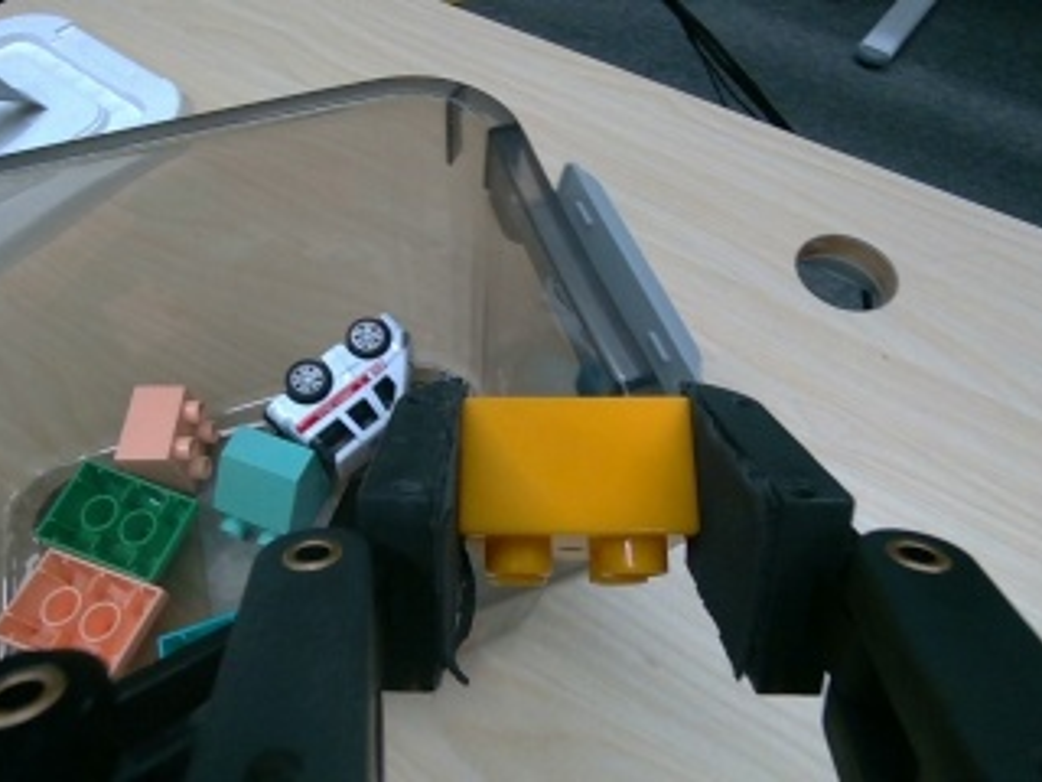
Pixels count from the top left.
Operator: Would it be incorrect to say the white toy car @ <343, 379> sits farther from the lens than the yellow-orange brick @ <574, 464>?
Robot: No
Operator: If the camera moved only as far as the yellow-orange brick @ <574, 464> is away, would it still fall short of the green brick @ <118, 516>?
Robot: Yes
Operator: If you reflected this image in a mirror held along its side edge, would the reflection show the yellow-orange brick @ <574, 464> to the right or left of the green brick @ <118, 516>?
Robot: Left
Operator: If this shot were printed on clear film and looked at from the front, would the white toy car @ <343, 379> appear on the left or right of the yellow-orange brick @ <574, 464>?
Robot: Left
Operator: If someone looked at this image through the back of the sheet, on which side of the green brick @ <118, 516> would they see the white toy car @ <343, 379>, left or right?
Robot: Left
